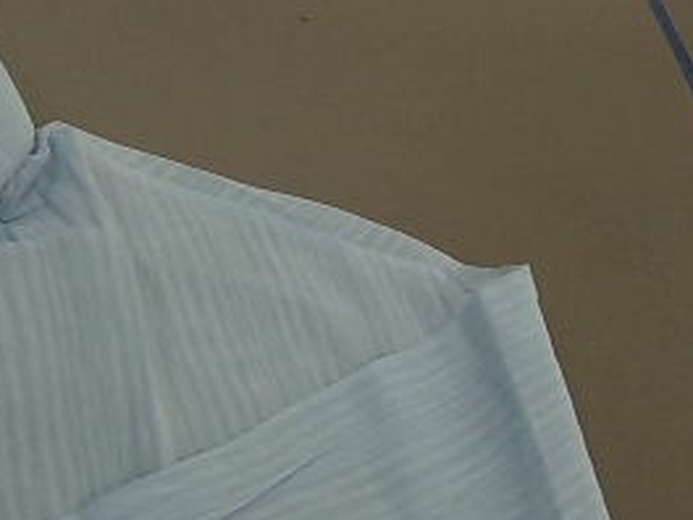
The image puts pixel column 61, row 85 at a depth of 398mm.
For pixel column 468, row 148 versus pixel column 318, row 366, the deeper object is pixel column 468, row 148.
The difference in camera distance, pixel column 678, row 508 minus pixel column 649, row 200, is -90mm.
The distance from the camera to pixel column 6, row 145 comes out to 372mm.
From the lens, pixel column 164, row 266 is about 378mm away.
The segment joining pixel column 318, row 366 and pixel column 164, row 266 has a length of 58mm.
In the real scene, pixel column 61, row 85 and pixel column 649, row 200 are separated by 254mm, point to point.
